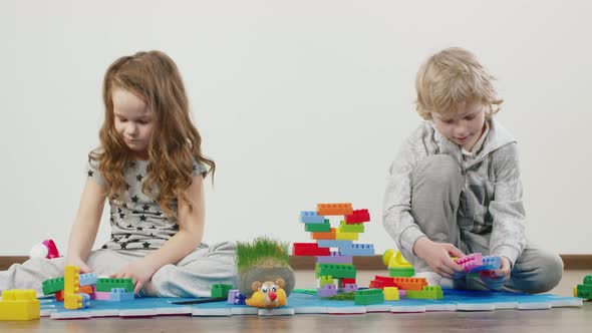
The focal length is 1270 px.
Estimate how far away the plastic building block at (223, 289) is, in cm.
223.5
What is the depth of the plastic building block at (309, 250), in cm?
240.2
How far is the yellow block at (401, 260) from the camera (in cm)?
264.0
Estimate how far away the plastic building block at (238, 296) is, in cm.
214.4
